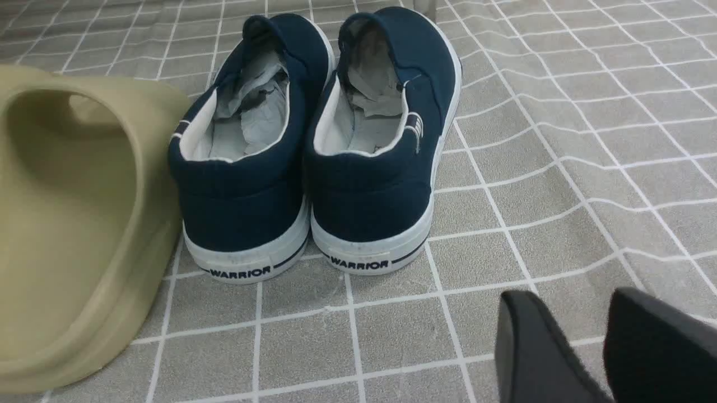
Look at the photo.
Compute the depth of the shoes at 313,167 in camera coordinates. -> approximately 9.8 in
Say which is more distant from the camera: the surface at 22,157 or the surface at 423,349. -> the surface at 22,157
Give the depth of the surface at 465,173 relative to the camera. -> approximately 13.4 in
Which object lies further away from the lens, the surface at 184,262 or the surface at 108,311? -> the surface at 184,262
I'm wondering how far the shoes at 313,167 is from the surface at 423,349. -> approximately 4.1 in
